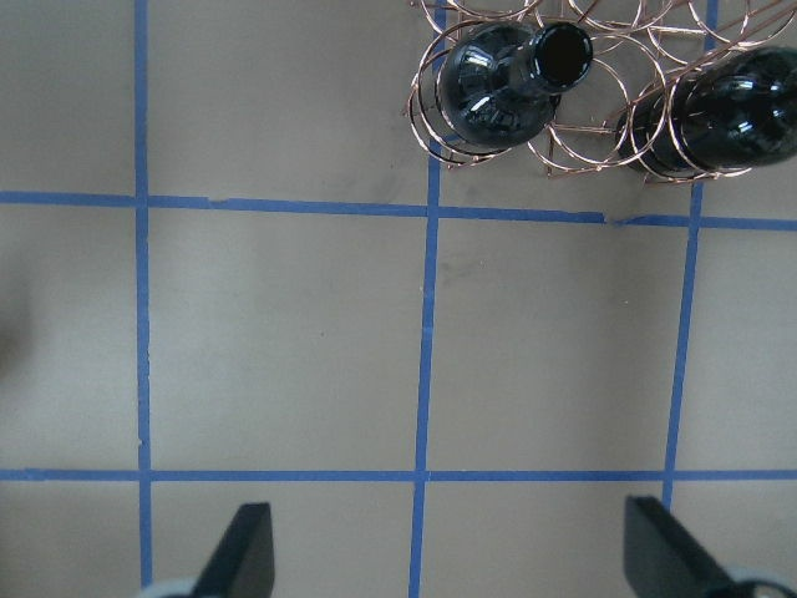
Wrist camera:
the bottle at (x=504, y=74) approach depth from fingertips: 159 mm
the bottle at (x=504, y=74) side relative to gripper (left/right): right
